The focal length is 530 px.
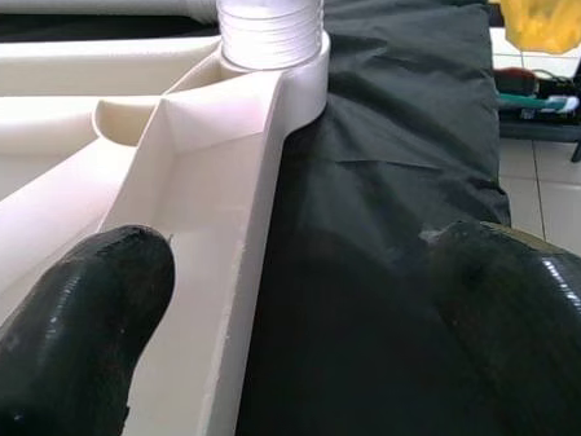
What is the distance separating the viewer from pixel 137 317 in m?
0.082

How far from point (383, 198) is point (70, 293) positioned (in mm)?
175

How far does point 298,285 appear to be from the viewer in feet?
0.650

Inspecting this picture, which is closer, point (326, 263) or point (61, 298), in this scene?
point (61, 298)

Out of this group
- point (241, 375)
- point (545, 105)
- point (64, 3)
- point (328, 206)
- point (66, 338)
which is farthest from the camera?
point (545, 105)

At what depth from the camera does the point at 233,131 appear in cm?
23.2

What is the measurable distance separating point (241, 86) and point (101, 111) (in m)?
0.061

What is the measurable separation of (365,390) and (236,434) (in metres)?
0.043

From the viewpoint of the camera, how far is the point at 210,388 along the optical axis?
0.132 metres

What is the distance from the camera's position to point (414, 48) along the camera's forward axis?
31.9cm

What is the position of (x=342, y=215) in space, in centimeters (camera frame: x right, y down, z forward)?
(2.1, -0.1, 22.3)

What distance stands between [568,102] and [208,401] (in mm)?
1130

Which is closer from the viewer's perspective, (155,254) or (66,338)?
(66,338)

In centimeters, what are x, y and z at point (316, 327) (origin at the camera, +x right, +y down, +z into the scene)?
(0.9, 3.8, 18.4)

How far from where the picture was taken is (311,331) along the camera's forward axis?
0.183m

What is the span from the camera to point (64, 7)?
34.0 centimetres

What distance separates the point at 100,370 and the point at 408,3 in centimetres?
36.2

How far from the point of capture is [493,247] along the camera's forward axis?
85mm

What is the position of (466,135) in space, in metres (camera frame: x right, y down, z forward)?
(0.083, -0.039, 0.256)

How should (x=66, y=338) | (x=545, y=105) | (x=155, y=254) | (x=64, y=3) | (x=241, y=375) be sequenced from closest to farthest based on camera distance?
1. (x=66, y=338)
2. (x=155, y=254)
3. (x=241, y=375)
4. (x=64, y=3)
5. (x=545, y=105)

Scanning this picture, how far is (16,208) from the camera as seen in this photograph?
19.0 centimetres

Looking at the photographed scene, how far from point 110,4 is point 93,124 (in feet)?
0.521

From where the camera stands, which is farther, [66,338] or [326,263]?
[326,263]
